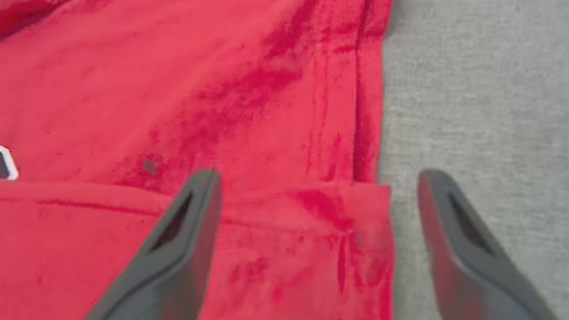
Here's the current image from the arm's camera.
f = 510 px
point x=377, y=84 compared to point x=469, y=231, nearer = Point x=469, y=231.
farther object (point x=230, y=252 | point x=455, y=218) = Point x=230, y=252.
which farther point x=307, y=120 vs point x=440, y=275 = Point x=307, y=120.
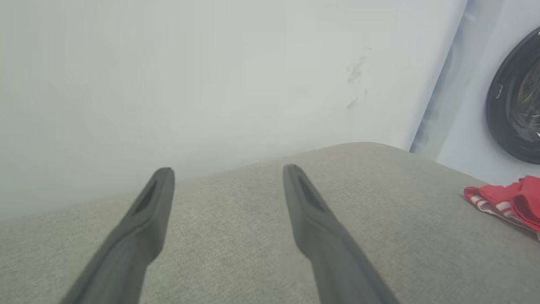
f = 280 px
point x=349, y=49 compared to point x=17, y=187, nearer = Point x=17, y=187.
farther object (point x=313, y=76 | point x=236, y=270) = Point x=313, y=76.
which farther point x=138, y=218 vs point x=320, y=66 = Point x=320, y=66.
